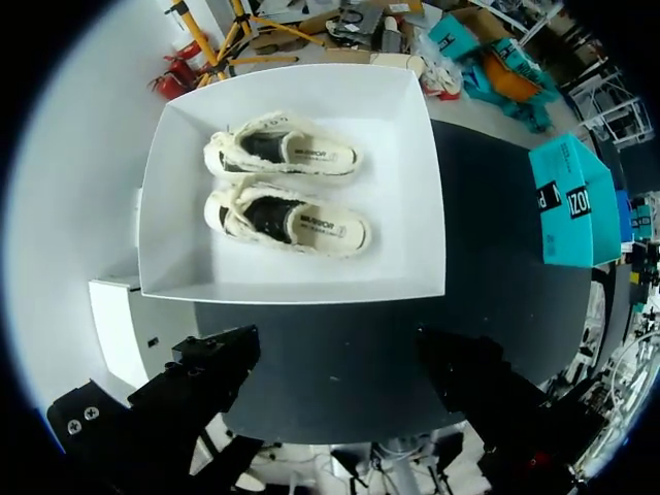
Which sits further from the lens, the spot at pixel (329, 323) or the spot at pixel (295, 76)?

the spot at pixel (329, 323)

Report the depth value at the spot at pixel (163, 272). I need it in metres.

around 0.251 m

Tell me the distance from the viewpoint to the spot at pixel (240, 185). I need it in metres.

around 0.268 m

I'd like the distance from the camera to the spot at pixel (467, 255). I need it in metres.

around 0.346 m

